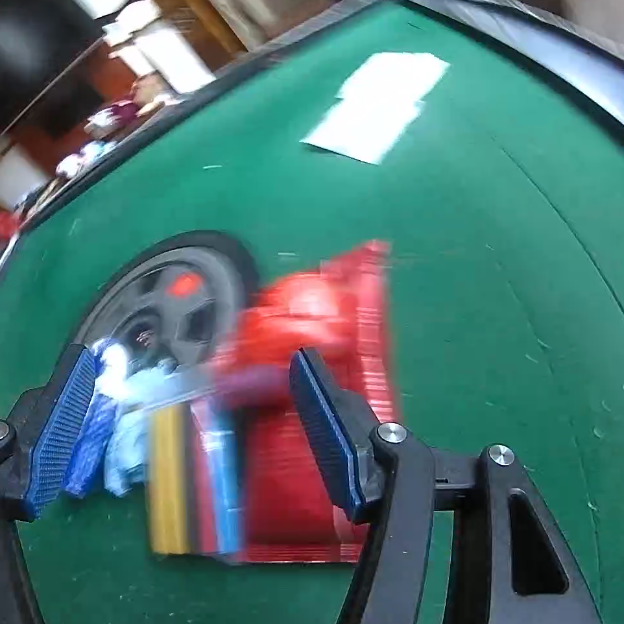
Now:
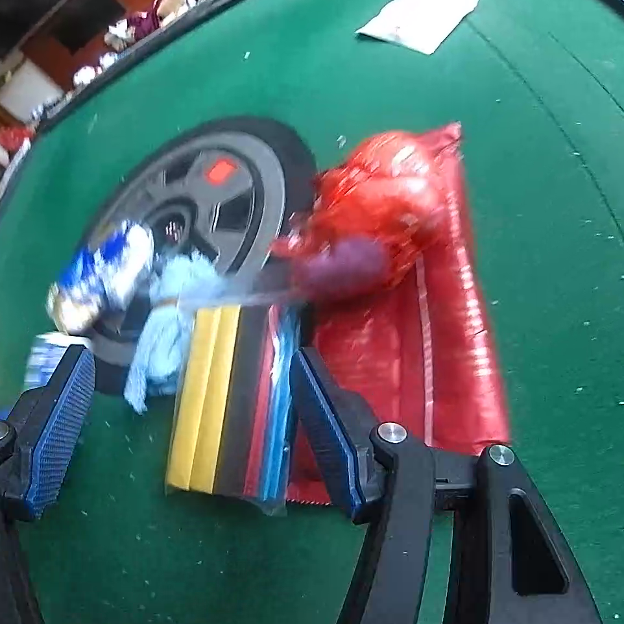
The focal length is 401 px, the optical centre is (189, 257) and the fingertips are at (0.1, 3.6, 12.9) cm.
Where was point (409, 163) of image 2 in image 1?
[305, 306]
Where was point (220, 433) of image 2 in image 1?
[185, 507]
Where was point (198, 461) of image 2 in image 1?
[166, 531]
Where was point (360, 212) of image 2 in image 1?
[268, 343]
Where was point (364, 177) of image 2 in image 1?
[270, 314]
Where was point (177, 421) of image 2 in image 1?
[149, 499]
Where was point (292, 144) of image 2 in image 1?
[245, 259]
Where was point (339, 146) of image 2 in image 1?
[284, 261]
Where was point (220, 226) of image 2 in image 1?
[184, 336]
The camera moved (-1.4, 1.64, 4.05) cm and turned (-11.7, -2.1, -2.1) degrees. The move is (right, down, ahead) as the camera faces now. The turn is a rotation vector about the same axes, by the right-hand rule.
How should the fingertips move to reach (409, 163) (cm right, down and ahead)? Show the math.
Same point in image 1: (305, 306)
Lens distortion: too large to triangulate
Depth by eye ≈ 11.7 cm
Right of the camera ≈ 7.4 cm
Down from the camera ≈ -3.1 cm
Offset = (right, down, depth) - fingertips = (7.4, -3.1, 11.7) - (0.1, 3.6, 12.9) = (7.3, -6.7, -1.2) cm
Between the fingers? no
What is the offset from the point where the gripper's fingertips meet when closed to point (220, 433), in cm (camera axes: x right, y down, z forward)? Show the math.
Same point in image 1: (185, 507)
Lens distortion: too large to triangulate
Depth by eye ≈ 13.8 cm
Right of the camera ≈ 1.1 cm
Down from the camera ≈ 6.5 cm
Offset = (right, down, depth) - fingertips = (1.1, 6.5, 13.8) - (0.1, 3.6, 12.9) = (1.0, 2.9, 0.9) cm
Between the fingers? no
